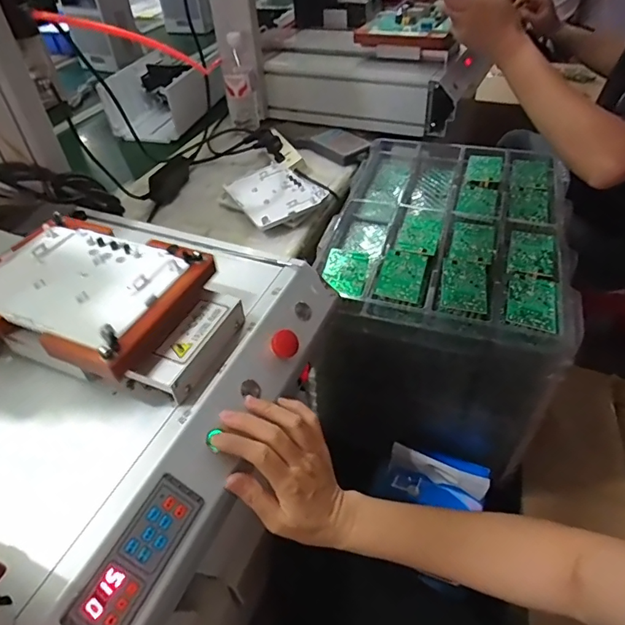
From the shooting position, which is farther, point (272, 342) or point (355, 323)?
point (355, 323)

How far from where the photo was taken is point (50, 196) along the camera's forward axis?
66.9cm

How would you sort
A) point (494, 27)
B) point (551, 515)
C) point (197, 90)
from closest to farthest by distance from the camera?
point (494, 27) < point (551, 515) < point (197, 90)

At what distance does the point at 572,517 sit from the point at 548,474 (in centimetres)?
7.8

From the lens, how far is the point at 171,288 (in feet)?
1.505

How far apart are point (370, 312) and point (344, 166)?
46.9 cm

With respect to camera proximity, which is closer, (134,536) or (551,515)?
(134,536)

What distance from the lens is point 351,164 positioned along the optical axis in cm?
100.5

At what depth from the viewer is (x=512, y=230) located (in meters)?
0.744

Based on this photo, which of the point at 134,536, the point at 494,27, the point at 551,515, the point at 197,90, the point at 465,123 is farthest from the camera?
the point at 465,123

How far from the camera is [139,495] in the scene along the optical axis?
38.1 cm

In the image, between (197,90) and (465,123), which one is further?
(465,123)

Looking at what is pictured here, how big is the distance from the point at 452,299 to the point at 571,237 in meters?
0.572

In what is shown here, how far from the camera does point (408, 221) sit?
767mm

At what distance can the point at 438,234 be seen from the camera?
2.392ft

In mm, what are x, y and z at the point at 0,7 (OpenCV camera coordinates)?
(-357, -350, 547)

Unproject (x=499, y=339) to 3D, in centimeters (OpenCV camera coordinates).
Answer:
(23.6, 3.4, 60.2)

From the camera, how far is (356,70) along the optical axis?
3.309 ft

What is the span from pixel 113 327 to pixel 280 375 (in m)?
0.170

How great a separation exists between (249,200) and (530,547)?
70.2 centimetres

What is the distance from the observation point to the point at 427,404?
72.7 centimetres

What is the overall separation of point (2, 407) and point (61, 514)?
0.137 metres

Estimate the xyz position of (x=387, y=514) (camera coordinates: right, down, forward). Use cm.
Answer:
(7.2, 19.5, 46.0)
